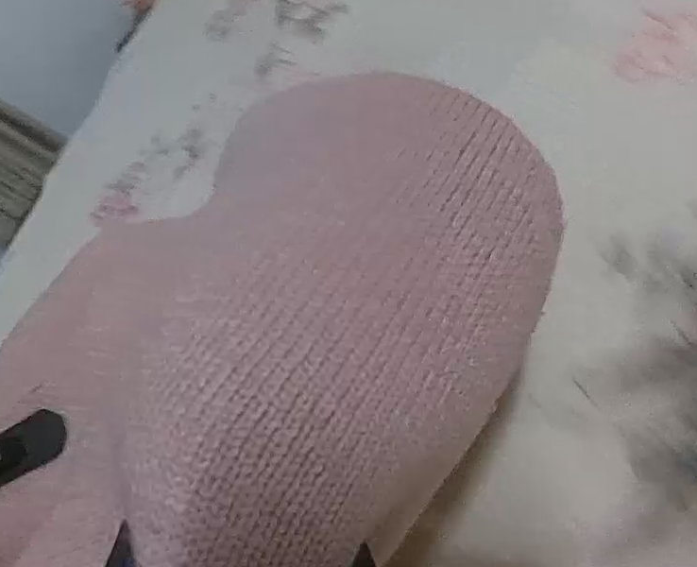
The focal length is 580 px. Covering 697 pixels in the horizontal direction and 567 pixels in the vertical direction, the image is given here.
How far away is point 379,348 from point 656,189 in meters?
0.209

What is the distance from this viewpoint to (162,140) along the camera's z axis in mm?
779

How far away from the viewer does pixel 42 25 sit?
1.425m

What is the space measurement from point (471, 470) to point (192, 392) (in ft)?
0.526

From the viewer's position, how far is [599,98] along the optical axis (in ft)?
1.012

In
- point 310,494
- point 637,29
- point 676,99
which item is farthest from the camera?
point 637,29

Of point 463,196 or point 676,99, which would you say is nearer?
point 463,196

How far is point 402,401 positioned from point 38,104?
165.4 cm

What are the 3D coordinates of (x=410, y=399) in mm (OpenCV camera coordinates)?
(12, 22, 108)

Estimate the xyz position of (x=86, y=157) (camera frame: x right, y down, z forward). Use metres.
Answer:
(-0.478, -0.253, 0.994)

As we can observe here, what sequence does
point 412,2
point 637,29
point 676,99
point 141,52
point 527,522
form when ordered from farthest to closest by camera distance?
point 141,52 → point 412,2 → point 637,29 → point 676,99 → point 527,522

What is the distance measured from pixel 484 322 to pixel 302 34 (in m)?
0.657

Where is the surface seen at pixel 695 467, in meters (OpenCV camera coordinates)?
(0.125, 0.056, 0.170)

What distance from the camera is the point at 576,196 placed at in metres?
0.282

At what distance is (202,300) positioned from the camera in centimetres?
11.0

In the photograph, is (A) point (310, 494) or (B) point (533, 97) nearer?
(A) point (310, 494)

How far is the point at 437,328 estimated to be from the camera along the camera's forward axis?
0.115 meters

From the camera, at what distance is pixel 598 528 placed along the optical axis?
7.07 inches

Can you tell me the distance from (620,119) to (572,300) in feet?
0.394

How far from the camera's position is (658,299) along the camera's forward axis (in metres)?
0.215

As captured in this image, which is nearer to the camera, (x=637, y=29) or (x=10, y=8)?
(x=637, y=29)

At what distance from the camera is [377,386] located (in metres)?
0.106

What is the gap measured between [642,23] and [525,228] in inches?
11.54
